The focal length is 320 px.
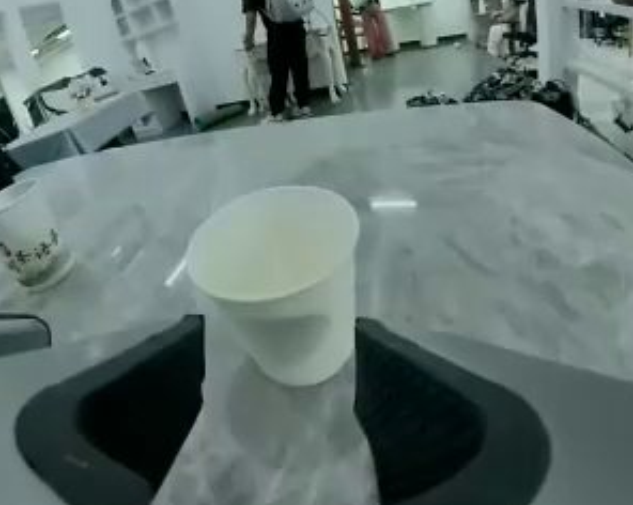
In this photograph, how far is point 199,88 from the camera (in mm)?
3279

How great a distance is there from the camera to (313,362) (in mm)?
153

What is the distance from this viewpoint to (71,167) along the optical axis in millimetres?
565

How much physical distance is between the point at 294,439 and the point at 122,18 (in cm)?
456.2

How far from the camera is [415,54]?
4152mm

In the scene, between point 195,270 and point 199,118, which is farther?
point 199,118

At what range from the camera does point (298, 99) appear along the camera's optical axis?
2791 mm

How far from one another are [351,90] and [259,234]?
356.3 cm

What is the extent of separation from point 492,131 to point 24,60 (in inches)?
203.82

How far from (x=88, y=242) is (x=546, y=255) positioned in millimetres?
402

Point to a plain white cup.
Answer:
(276,283)

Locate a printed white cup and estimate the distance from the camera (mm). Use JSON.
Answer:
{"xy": [26, 240], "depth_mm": 209}

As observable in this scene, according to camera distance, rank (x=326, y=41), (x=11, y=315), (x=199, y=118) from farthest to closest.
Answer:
1. (x=199, y=118)
2. (x=326, y=41)
3. (x=11, y=315)

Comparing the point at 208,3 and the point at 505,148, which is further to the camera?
the point at 208,3

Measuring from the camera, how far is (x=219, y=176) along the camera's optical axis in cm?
36.6

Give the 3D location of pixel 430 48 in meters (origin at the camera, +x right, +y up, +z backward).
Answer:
(1.917, 3.095, -4.338)

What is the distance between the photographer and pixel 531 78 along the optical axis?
2.07 m

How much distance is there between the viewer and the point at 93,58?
3179 millimetres

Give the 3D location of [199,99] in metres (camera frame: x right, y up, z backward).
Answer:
(-1.358, 1.752, -3.309)
